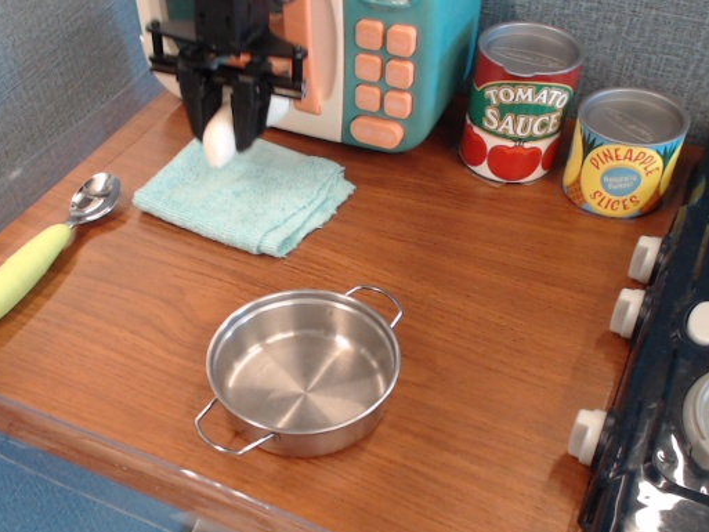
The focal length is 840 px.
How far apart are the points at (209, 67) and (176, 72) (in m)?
0.024
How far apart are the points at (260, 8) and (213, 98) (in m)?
0.065
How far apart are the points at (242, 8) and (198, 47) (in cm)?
4.8
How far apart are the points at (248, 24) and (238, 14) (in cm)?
1.6
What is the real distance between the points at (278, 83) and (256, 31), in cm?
3.6
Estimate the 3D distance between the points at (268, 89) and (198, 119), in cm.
5.2
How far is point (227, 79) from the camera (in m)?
0.511
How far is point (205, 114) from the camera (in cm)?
53.2
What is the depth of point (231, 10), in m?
0.473
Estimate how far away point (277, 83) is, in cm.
50.0
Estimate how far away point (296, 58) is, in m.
0.485
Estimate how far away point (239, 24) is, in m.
0.480
